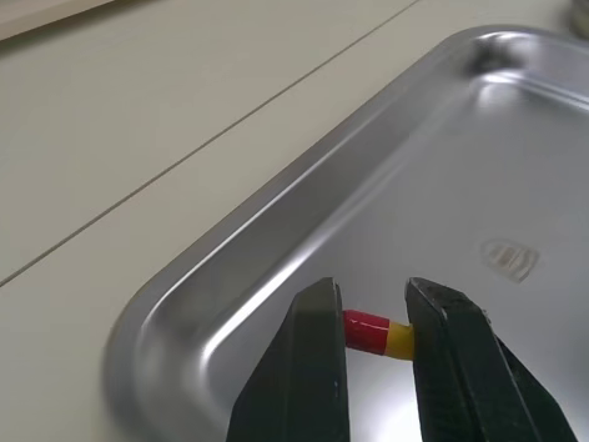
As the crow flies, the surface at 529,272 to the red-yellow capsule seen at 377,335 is 13.7 cm.
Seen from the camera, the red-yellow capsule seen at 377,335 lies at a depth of 9.0 cm.
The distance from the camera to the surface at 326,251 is 21.6 cm.
